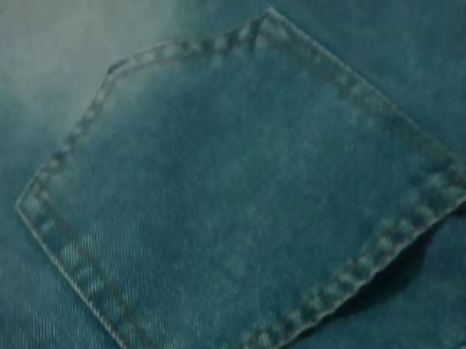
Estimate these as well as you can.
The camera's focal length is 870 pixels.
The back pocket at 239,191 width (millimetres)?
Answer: 125 millimetres.
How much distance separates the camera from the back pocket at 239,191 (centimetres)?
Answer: 29.4 centimetres.
